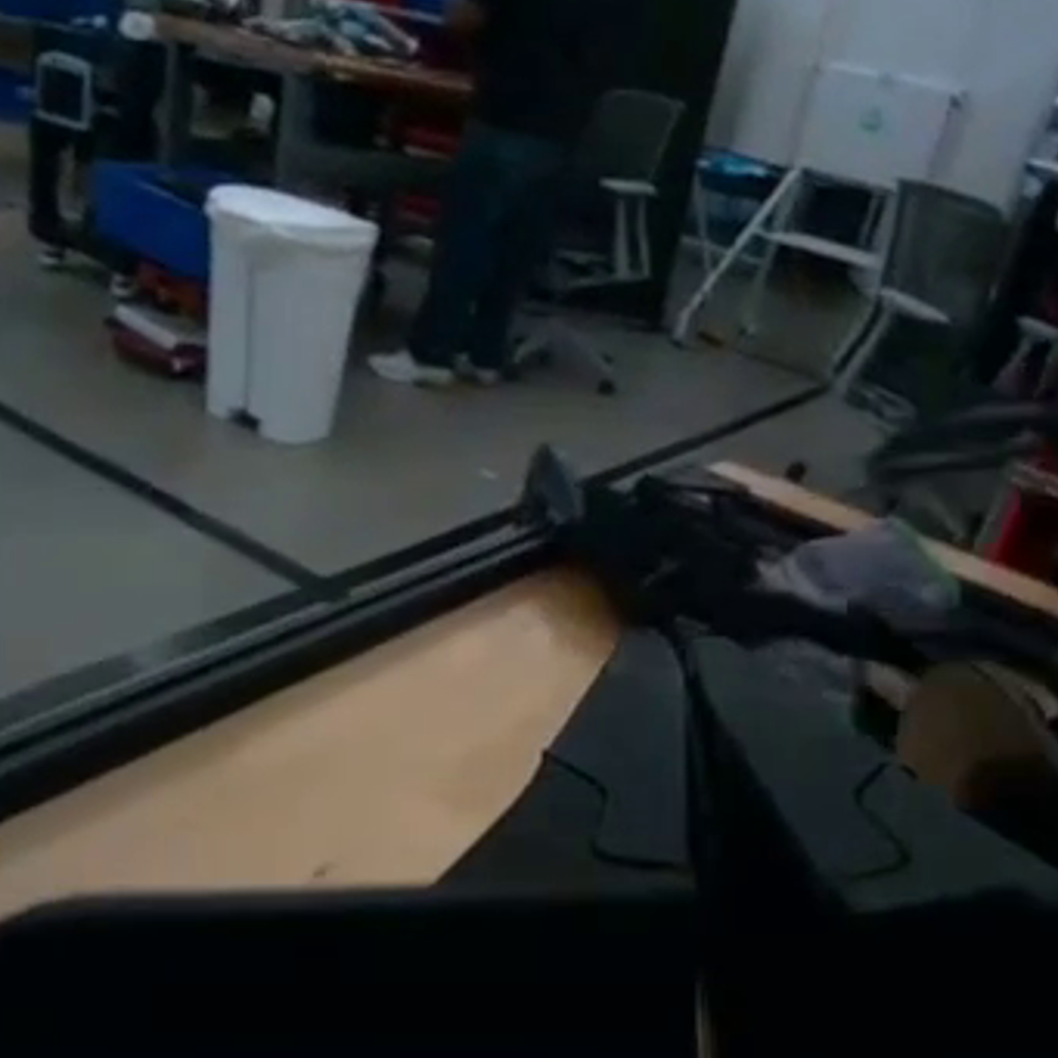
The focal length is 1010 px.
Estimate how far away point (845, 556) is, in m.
0.63
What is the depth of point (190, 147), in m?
3.50
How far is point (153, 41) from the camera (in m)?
3.41
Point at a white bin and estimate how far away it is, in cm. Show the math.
Location: (293, 246)
Endpoints: (212, 301), (348, 333)
Size in the image = sqrt((348 - 212)^2 + (333 - 301)^2) = 140 px
Real size ≈ 36.7 cm
Distance = focal length * real size / size in the image = 1010 * 36.7 / 140 = 264.8 cm
